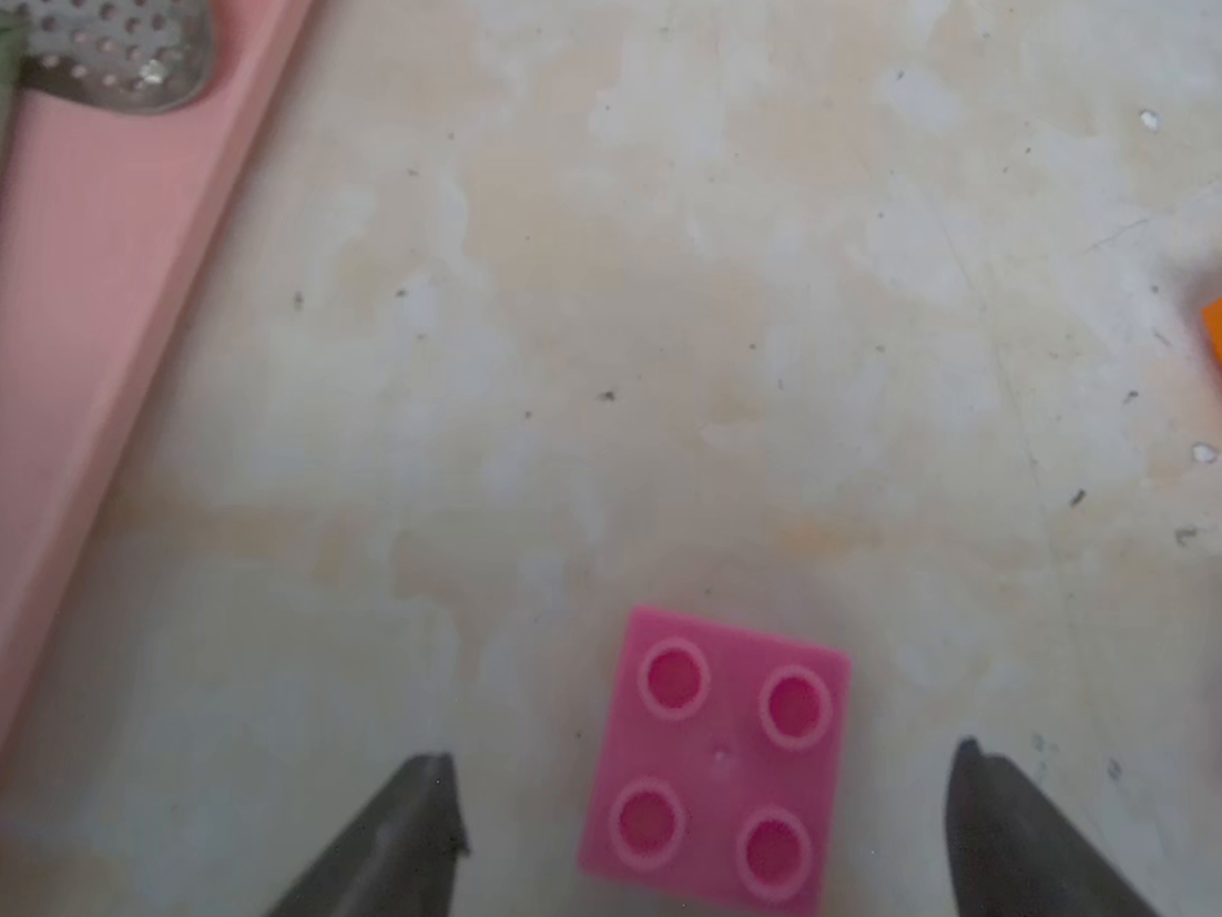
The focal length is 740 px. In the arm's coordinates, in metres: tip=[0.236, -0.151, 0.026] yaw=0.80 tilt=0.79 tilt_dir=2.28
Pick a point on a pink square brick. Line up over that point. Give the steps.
Pink square brick: pixel (713, 785)
Going straight down, the gripper lands at: (683, 773)
Gap right in the picture ~ 0.004 m
Gap up in the picture ~ -0.001 m
Picture right, in the arm's axes = (cos(yaw), sin(yaw)) = (cos(0.80), sin(0.80)) = (0.697, 0.717)
Picture up, in the arm's axes = (-sin(yaw), cos(yaw)) = (-0.717, 0.697)
Move = gap right * picture right + gap up * picture up = 0.004 * (0.697, 0.717) + (-0.001) * (-0.717, 0.697) = (0.004, 0.002) m
New position = tip + move = (0.236, -0.151) + (0.004, 0.002) = (0.240, -0.149) m
Distance to move = sqrt(0.004**2 + 0.002**2) = 0.004 m
Lined up to begin with (within 0.02 m)? 0.004 < 0.02, so yes
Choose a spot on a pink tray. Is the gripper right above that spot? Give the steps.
Pink tray: pixel (115, 190)
Going straight down, the gripper lands at: (683, 773)
Gap right in the picture ~ -0.099 m
Gap up in the picture ~ 0.085 m
Picture right, in the arm's axes = (cos(yaw), sin(yaw)) = (cos(0.80), sin(0.80)) = (0.697, 0.717)
Picture up, in the arm's axes = (-sin(yaw), cos(yaw)) = (-0.717, 0.697)
Move = gap right * picture right + gap up * picture up = -0.099 * (0.697, 0.717) + 0.085 * (-0.717, 0.697) = (-0.130, -0.012) m
New position = tip + move = (0.236, -0.151) + (-0.130, -0.012) = (0.106, -0.163) m
Distance to move = sqrt((-0.130)**2 + (-0.012)**2) = 0.131 m
Lined up (within 0.02 m)? 0.131 >= 0.02, so no
